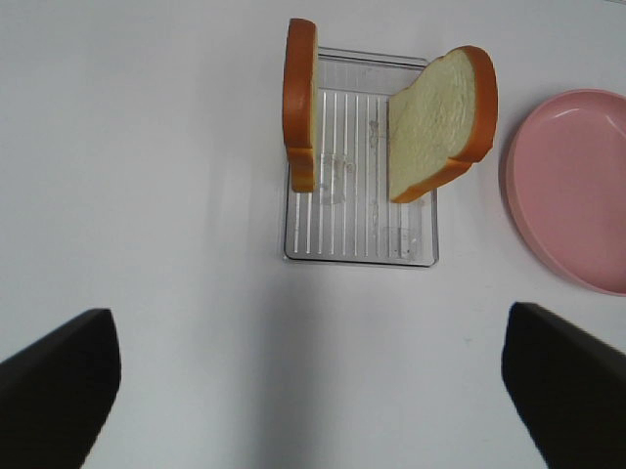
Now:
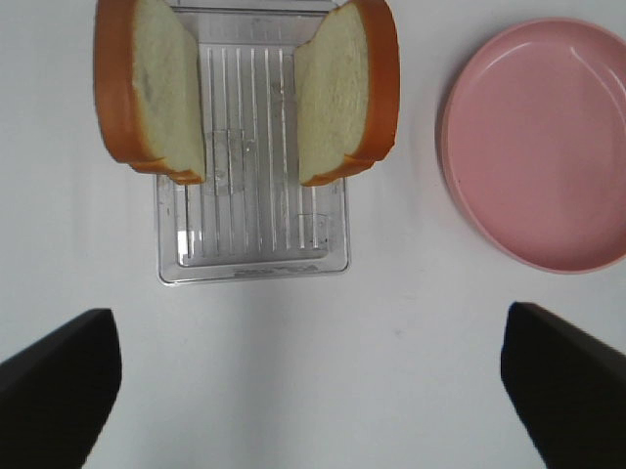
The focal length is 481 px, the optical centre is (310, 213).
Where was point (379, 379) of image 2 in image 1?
[453, 379]
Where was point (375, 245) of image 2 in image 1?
[450, 259]
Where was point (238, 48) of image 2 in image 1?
[346, 94]
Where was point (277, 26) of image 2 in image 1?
[381, 78]
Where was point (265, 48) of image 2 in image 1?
[367, 95]
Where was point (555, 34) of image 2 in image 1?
[594, 104]
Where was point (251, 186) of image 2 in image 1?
[350, 199]
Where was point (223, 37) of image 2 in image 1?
[337, 84]
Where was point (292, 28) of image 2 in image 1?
[392, 80]
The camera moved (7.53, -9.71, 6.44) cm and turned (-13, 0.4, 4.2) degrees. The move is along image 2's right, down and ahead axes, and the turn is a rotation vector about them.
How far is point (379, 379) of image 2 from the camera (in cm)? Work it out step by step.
Same point in image 1: (453, 379)
Lens distortion: small
With the camera's turn undone = (453, 379) rotated by (13, -0.4, -4.2) degrees = (450, 254)
Disparity in y = 254 - 379 = -125 px
Pixels from centre = 254 - 213 = 41 px
Depth = (focal length * move down - pixels from centre * move ahead) / disparity = (481 * (-9.71) - 41 * 6.44) / (-125) = (-4670.51 - 264.04) / (-125) = -4934.55 / (-125) = 39.5 cm
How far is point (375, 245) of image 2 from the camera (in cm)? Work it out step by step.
Same point in image 1: (450, 259)
Lens distortion: small
With the camera's turn undone = (450, 259) rotated by (13, -0.4, -4.2) degrees = (446, 139)
Disparity in y = 139 - 245 = -106 px
Pixels from centre = 139 - 213 = -74 px
Depth = (focal length * move down - pixels from centre * move ahead) / disparity = (481 * (-9.71) - (-74) * 6.44) / (-106) = (-4670.51 - (-476.56)) / (-106) = -4193.95 / (-106) = 39.6 cm
